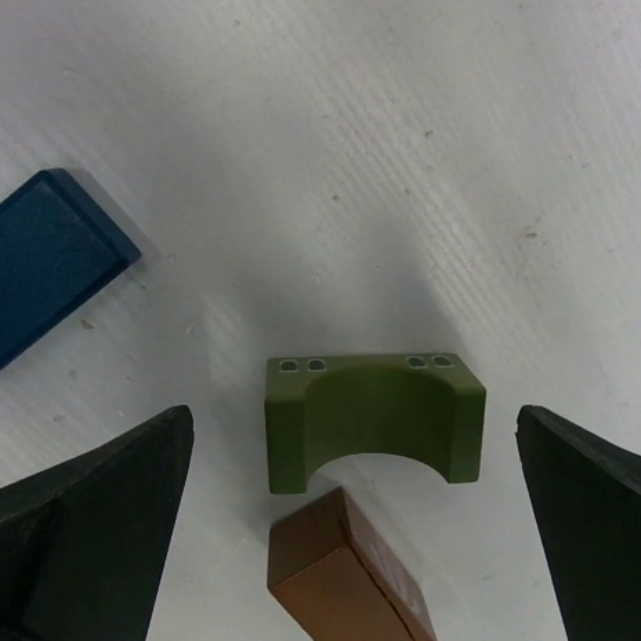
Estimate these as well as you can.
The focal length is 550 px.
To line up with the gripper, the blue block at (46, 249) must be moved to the right in this image.
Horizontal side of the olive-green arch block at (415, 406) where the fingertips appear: left
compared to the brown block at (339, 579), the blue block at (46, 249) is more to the left in this shot.
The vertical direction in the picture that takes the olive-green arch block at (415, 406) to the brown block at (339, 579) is down.
